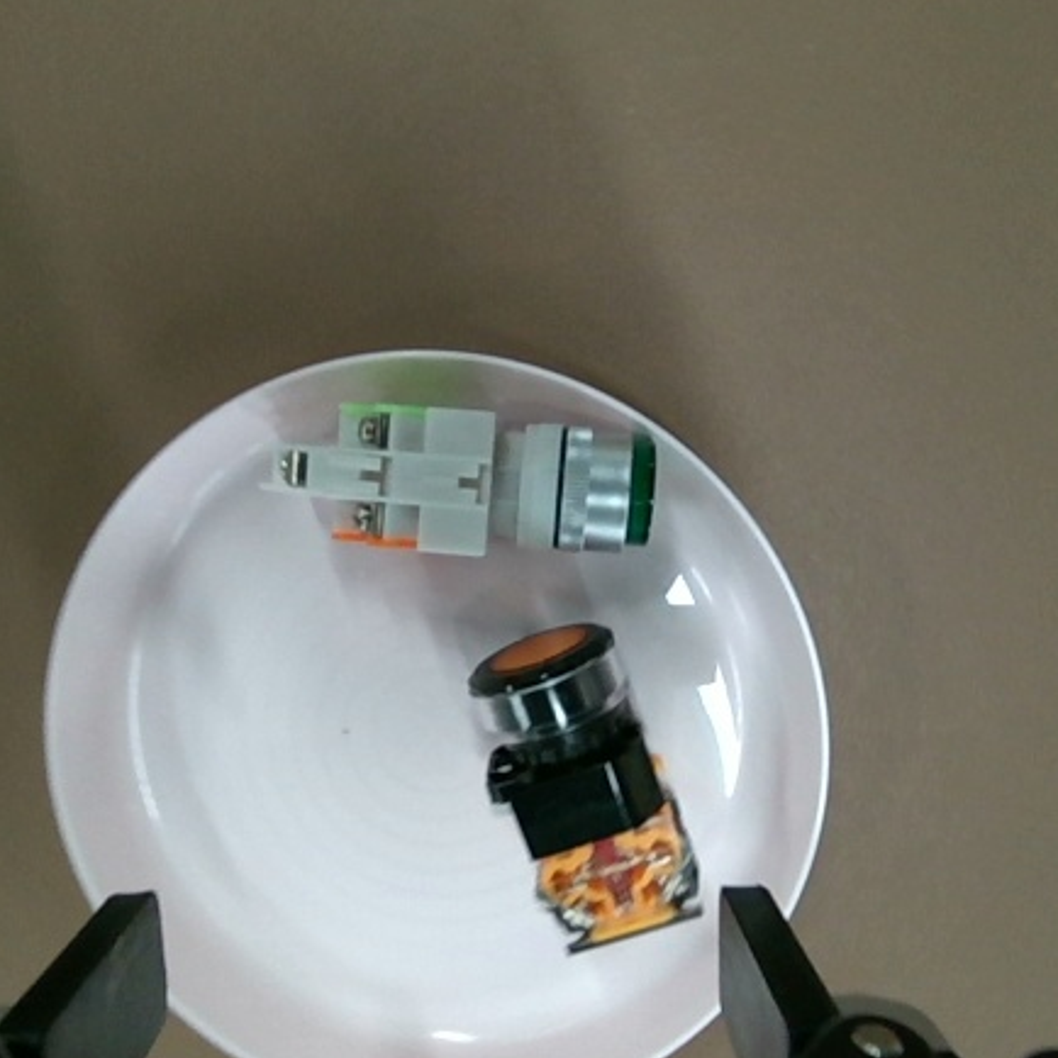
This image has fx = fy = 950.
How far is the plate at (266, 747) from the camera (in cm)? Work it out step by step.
Actual size ≈ 18.4 cm
Opposite edges: (212, 1039), (656, 424)
Apparent size = √((656 - 212)² + (1039 - 424)²) = 759 px
Depth = focal length × actual size / apparent size = 950 × 18.4 / 759 = 23.0 cm
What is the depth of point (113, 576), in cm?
22.6
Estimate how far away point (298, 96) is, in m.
0.221
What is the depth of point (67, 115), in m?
0.227
